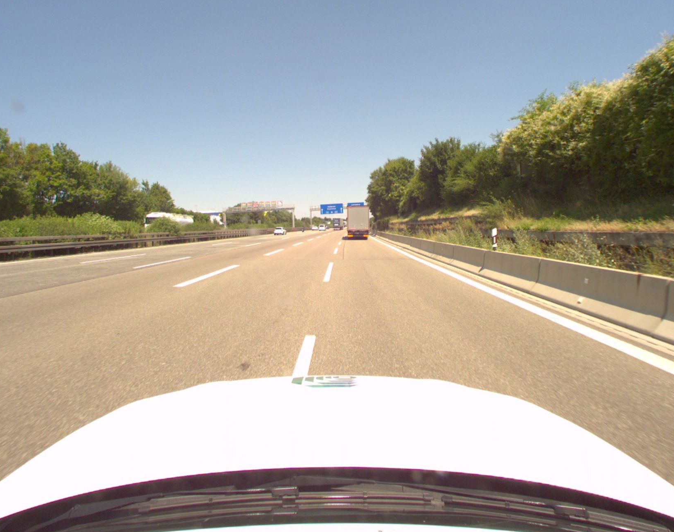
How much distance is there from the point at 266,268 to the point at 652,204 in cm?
1187

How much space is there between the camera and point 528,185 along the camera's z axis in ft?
53.4

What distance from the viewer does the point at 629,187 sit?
10.9 m

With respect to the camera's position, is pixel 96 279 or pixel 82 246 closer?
pixel 96 279

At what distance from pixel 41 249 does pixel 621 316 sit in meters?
24.8

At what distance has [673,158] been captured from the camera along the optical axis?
382 inches

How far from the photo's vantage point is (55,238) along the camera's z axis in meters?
21.9

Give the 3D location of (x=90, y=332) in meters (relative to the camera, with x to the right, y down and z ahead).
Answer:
(-3.72, 0.98, 5.96)

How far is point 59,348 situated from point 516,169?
56.4ft

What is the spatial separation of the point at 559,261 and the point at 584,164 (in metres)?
5.41

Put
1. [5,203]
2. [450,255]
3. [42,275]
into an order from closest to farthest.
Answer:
[42,275] < [450,255] < [5,203]

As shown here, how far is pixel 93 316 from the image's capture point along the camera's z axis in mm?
7100

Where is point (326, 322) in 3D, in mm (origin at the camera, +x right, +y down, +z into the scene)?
(-191, 878, 6609)

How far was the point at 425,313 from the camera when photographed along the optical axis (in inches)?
292

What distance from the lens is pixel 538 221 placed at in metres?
13.9

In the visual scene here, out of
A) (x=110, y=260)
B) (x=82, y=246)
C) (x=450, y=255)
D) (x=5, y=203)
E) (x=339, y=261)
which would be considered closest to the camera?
(x=450, y=255)

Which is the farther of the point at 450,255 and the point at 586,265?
the point at 450,255

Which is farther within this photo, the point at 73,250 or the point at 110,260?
the point at 73,250

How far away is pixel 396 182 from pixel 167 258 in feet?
134

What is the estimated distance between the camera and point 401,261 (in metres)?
18.2

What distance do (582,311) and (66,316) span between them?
30.2 feet

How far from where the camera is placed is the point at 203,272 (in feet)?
45.8

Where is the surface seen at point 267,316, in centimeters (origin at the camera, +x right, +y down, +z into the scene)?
(-126, 86, 714)
